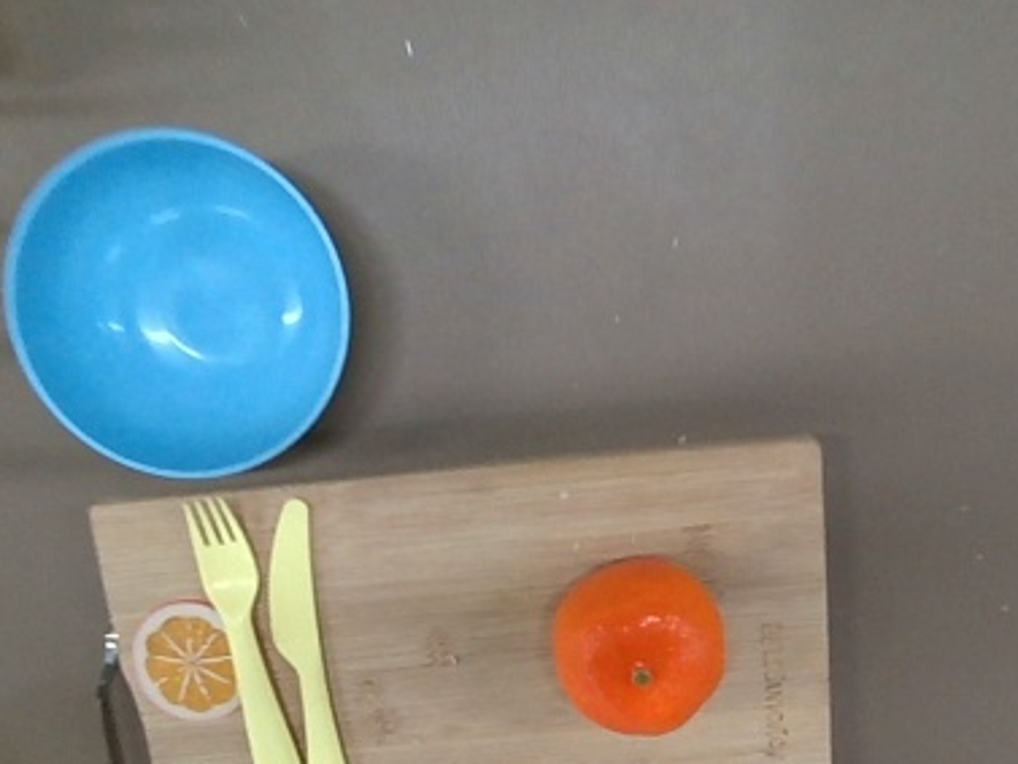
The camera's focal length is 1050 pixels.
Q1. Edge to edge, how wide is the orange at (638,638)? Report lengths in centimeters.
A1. Approximately 7.2 centimeters

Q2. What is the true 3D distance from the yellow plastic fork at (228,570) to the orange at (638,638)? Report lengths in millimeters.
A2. Approximately 188 millimeters

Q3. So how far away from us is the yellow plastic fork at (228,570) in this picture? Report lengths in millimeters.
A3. Approximately 468 millimeters

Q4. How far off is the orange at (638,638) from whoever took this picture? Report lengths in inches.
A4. Approximately 16.7 inches

